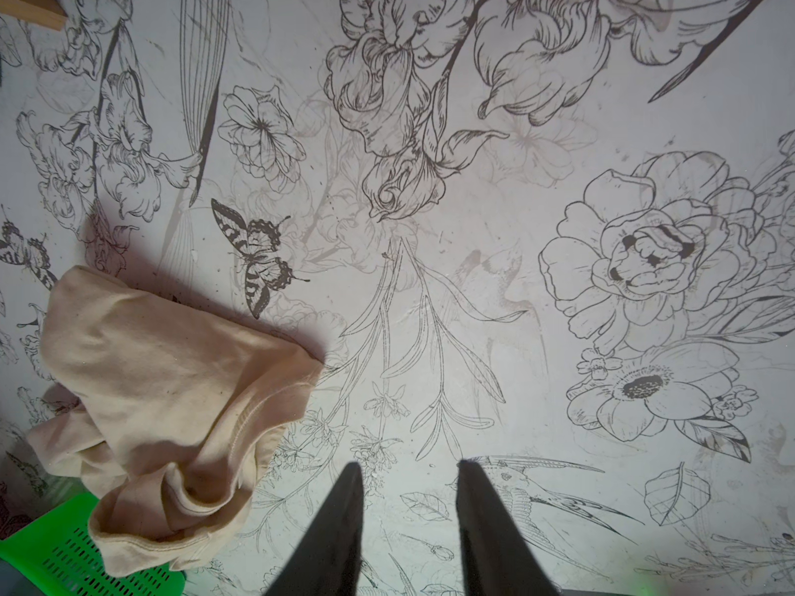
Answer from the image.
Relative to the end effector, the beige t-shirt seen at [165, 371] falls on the left.
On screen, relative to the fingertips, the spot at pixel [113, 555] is lower.
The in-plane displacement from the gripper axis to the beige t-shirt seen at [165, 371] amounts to 18.9 centimeters to the left and 7.5 centimeters down.
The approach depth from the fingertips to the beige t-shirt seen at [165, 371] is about 13.7 centimeters.
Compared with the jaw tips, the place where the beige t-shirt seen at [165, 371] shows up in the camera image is higher.
